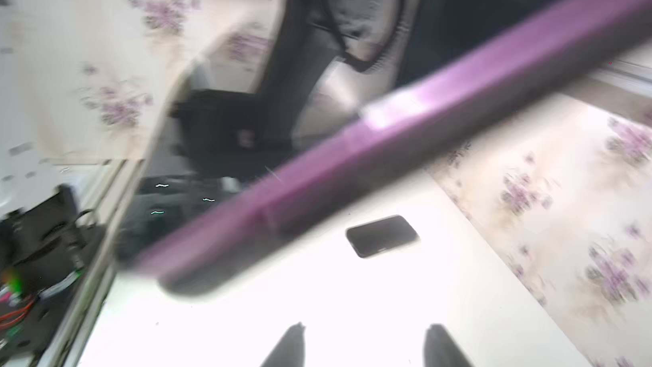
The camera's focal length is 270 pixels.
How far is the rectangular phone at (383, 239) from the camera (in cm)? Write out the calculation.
True size ≈ 6.7 cm
Edge pixels: (377, 221), (387, 250)
Apparent size = sqrt((387 - 377)^2 + (250 - 221)^2) = 31 px
Depth = focal length * true size / apparent size = 270 * 6.7 / 31 = 58.4 cm
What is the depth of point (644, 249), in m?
0.42
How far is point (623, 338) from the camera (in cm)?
43.3
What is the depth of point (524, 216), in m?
0.59
